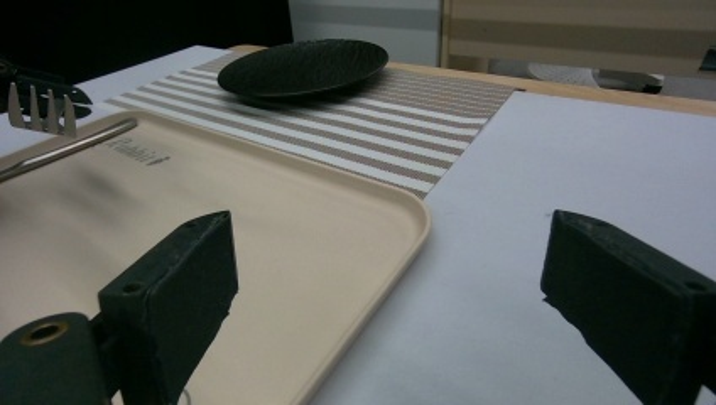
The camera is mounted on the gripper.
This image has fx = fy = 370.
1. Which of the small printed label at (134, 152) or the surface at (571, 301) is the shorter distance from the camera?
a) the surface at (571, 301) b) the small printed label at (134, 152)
a)
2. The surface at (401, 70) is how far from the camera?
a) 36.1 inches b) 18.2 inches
b)
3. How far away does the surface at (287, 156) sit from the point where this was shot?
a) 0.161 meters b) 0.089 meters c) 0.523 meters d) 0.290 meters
d)
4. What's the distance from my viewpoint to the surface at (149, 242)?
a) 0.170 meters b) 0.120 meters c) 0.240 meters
c)
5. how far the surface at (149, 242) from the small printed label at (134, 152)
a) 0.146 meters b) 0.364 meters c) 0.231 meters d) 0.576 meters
a)
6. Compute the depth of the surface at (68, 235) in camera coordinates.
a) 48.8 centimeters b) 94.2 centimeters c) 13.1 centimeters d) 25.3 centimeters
d)
